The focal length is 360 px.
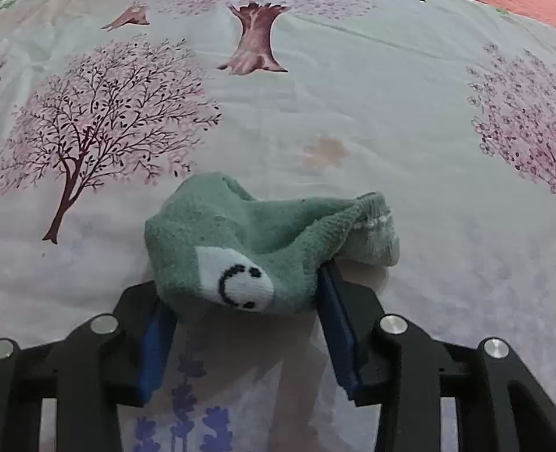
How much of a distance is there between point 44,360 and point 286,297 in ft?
0.204

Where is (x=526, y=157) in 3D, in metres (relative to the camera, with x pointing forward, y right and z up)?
(0.170, 0.146, 0.034)

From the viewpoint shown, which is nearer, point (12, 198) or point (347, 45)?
point (12, 198)

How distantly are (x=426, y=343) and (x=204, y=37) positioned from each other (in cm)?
21.6

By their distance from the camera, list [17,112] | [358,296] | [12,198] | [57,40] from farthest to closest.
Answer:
[57,40]
[17,112]
[12,198]
[358,296]

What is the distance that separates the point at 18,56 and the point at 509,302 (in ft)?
1.110

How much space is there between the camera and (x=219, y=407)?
4.10 inches

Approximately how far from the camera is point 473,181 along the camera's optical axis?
0.158m

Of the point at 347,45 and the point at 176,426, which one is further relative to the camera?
the point at 347,45

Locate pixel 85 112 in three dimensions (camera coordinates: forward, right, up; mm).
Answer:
(166, -103, 58)

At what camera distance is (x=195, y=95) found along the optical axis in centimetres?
17.6

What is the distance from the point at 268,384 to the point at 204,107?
0.132 metres

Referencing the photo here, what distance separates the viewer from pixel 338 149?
0.531 ft

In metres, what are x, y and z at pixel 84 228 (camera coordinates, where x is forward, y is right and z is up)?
(0.132, -0.079, -0.003)

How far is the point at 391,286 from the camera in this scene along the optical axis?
0.129 metres

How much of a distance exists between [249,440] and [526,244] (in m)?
0.143

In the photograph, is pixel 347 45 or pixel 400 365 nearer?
pixel 400 365

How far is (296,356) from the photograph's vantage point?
115 millimetres

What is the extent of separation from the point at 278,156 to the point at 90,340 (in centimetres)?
11.4

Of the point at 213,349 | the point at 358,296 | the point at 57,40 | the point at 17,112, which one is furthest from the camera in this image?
the point at 57,40

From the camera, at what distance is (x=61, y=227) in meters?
0.131

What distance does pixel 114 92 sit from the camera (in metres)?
0.175

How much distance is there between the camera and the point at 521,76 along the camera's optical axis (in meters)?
0.215
